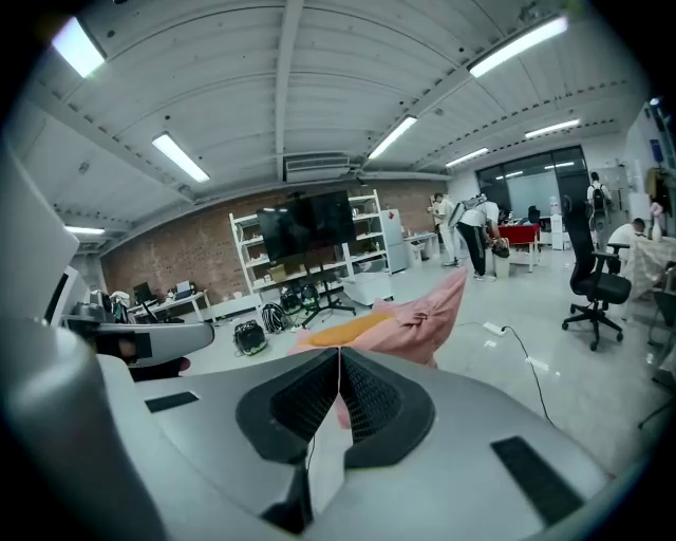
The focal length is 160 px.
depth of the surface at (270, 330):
81 in
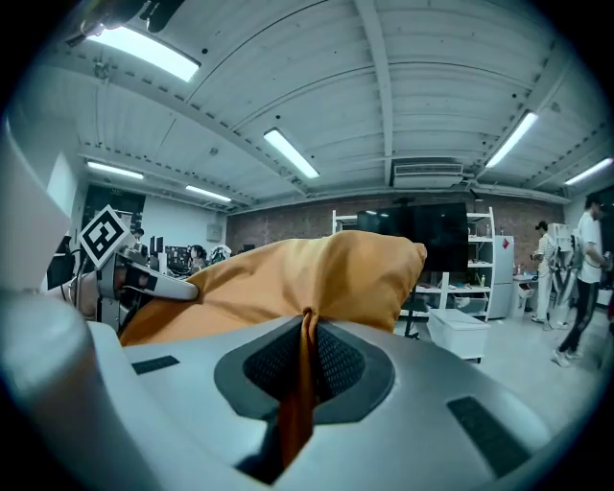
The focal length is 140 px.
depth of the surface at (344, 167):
104 in
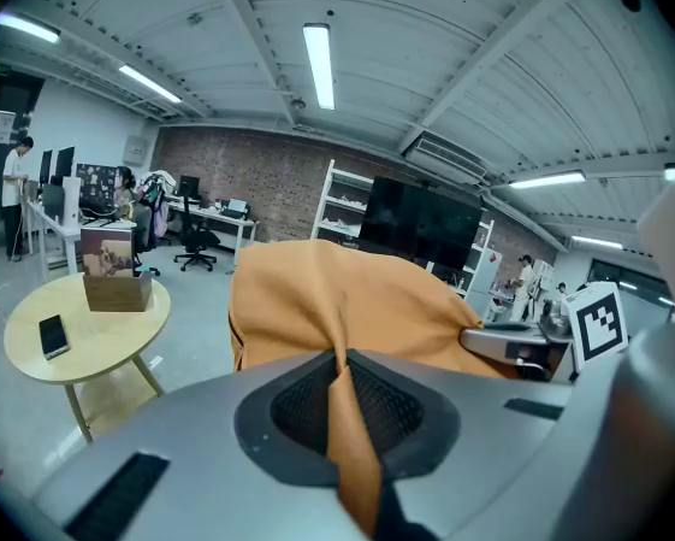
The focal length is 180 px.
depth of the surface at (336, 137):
109 in
